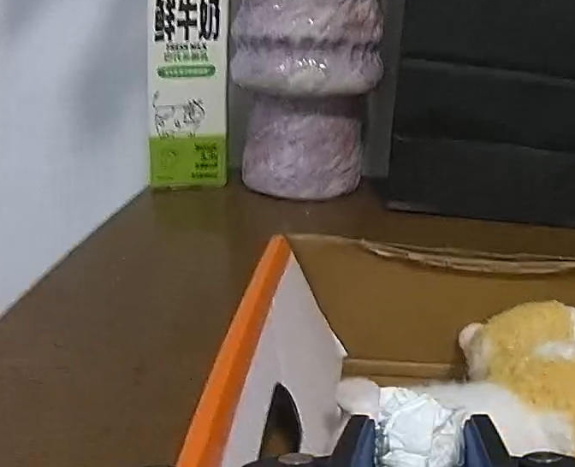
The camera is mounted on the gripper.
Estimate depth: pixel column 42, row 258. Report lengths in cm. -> 78.1 cm
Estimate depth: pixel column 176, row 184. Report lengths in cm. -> 58.9 cm
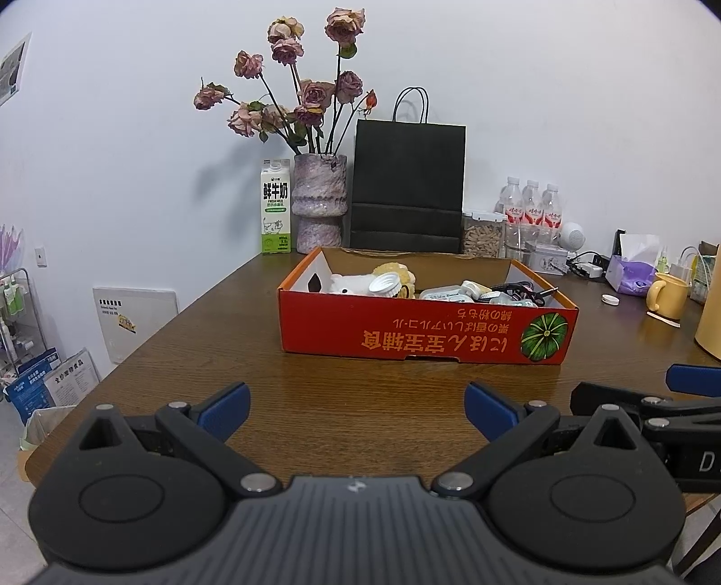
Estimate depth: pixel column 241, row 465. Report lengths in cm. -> 6.4 cm
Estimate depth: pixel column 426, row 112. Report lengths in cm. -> 75.3 cm
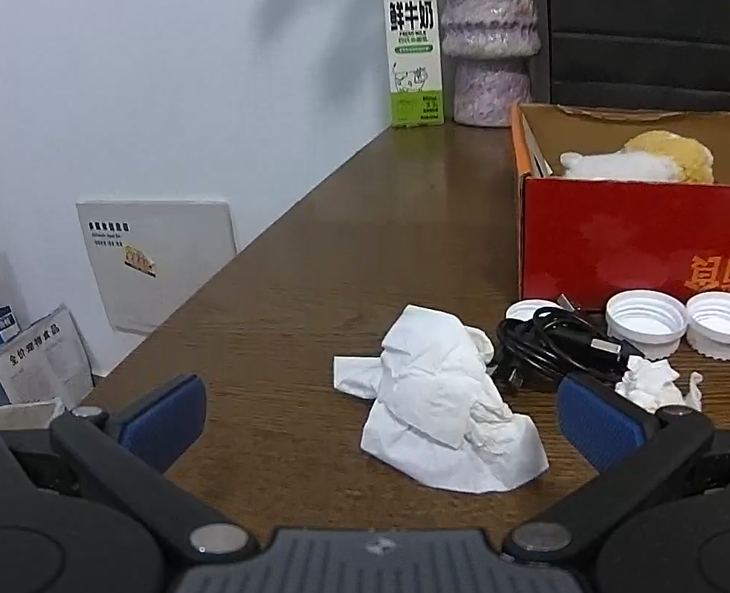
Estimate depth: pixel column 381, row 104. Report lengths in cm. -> 83.8 cm
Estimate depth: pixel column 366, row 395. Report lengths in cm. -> 22.6 cm
